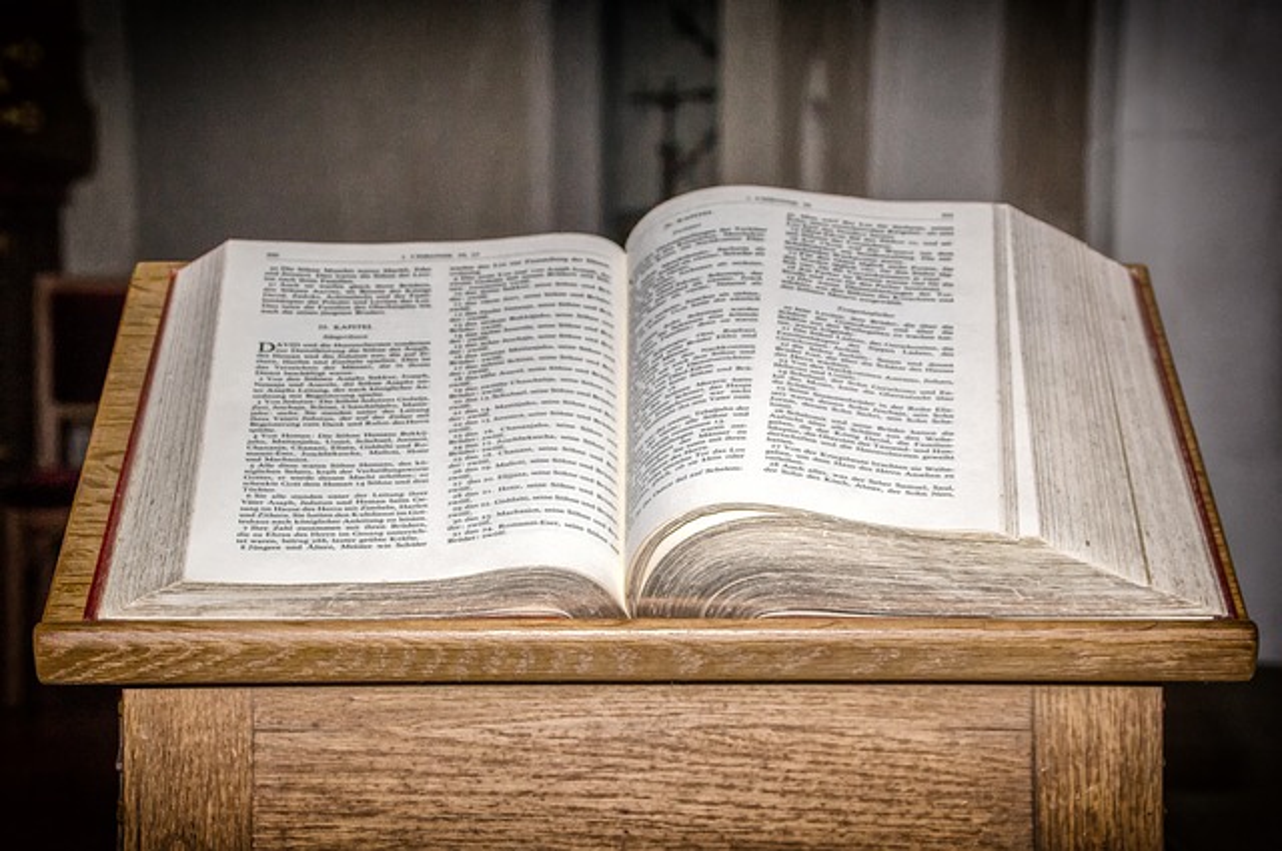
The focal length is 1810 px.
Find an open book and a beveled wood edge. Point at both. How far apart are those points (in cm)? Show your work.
Open book: pixel (664, 427), depth ~ 82.1 cm
Beveled wood edge: pixel (648, 647), depth ~ 74.2 cm
Offset across the image ~ 9.0 cm
Depth offset = 82.1 - 74.2 = 7.9 cm
Distance = sqrt(offset across the image**2 + depth offset**2) = sqrt(9.0**2 + 7.9**2) = 12.0 cm
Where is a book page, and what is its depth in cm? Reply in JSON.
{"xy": [411, 413], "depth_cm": 83.6}
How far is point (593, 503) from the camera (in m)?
0.813
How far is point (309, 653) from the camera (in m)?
0.741
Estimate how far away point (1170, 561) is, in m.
0.778
